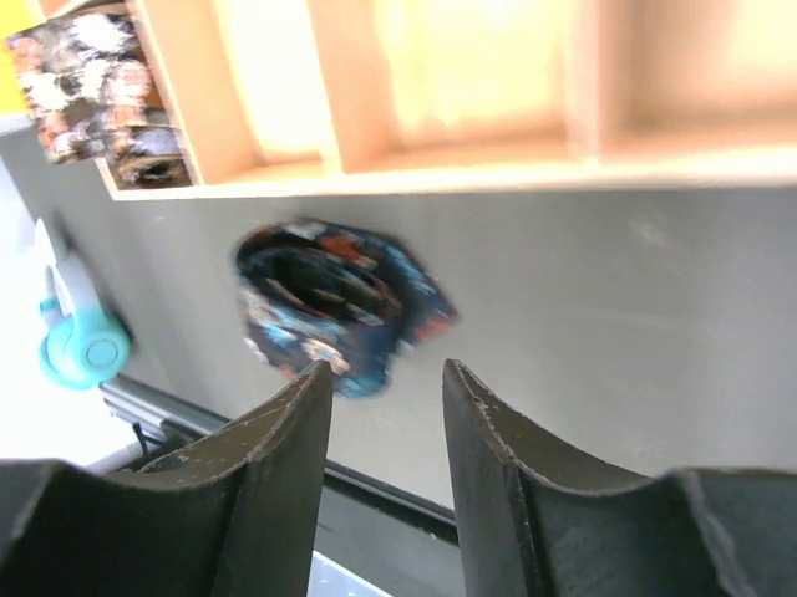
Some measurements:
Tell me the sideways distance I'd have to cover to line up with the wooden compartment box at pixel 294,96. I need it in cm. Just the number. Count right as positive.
-5.3
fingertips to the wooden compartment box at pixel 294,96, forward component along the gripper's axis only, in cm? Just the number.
18.1
